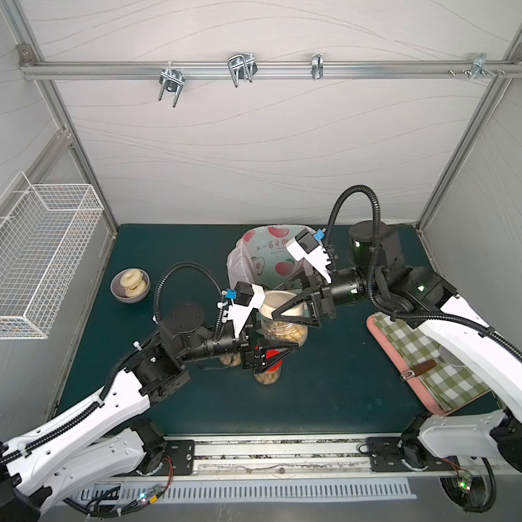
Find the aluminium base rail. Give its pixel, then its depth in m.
(240, 457), 0.764 m
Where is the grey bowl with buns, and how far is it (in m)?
(129, 285), 0.983 m
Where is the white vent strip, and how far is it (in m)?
(330, 489), 0.714 m
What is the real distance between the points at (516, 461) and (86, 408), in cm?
60.5
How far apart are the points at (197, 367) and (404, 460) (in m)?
0.53
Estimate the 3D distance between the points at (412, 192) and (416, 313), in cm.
82.4
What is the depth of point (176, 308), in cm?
51.9
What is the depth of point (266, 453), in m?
0.77
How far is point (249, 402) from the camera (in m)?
0.82
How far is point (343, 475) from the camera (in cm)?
73.6
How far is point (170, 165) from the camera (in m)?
1.06
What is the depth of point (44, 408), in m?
0.86
